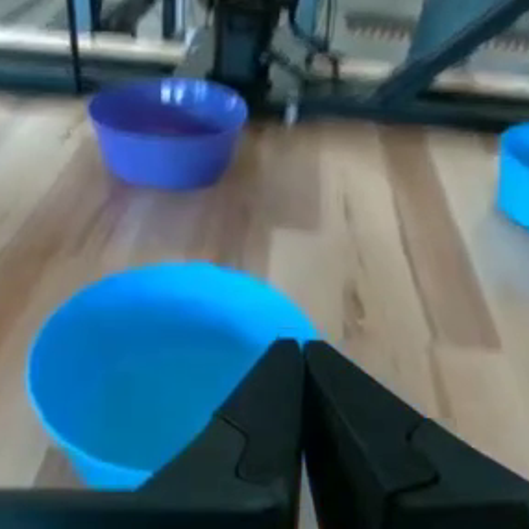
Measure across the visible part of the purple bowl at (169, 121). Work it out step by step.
Physical size ≈ 9.9 cm
Edge pixels: (97, 134), (237, 134)
Size in the image = 237 - 97 = 140 px
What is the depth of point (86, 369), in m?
0.27
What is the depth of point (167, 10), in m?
2.31
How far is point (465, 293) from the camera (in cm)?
36.7
